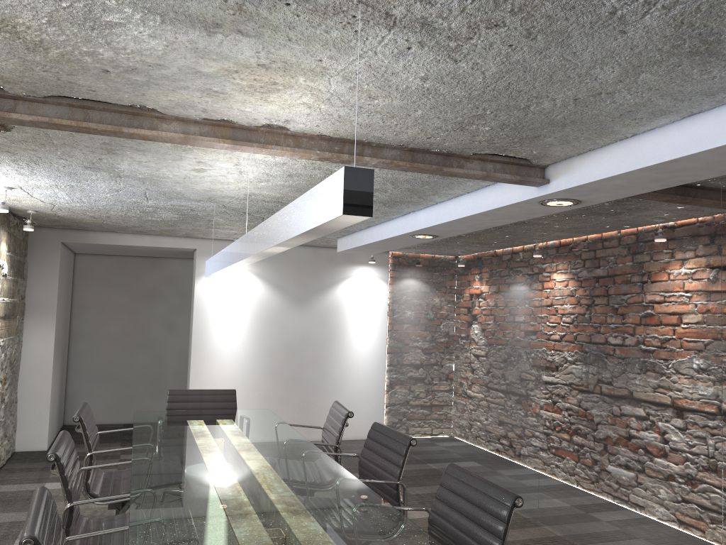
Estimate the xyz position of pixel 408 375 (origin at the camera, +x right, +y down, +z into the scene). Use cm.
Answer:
(48, 109, 662)

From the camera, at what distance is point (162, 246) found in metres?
6.48

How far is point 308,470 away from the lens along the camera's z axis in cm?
279

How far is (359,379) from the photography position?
713 cm

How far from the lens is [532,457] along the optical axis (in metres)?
4.50

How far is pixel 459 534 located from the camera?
7.26ft

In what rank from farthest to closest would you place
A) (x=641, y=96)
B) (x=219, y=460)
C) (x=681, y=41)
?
(x=219, y=460) > (x=641, y=96) > (x=681, y=41)

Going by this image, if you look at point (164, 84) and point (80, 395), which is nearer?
point (164, 84)

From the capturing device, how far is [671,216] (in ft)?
11.3

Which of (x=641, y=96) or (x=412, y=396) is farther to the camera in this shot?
(x=412, y=396)

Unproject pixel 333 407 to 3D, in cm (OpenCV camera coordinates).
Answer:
(-19, 87, 406)

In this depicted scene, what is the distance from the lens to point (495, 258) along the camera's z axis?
5.13 meters

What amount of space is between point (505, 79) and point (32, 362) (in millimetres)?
5640

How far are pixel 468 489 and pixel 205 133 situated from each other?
1695 millimetres

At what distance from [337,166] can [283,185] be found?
63 centimetres

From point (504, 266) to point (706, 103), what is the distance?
2.92 meters

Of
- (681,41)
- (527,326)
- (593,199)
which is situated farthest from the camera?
(527,326)

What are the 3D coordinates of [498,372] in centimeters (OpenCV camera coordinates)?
(108, 79, 499)

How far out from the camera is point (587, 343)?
402 cm

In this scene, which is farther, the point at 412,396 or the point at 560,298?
the point at 412,396

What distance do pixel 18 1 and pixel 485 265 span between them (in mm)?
4204

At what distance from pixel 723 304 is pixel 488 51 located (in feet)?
6.93

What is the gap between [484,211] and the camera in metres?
3.58
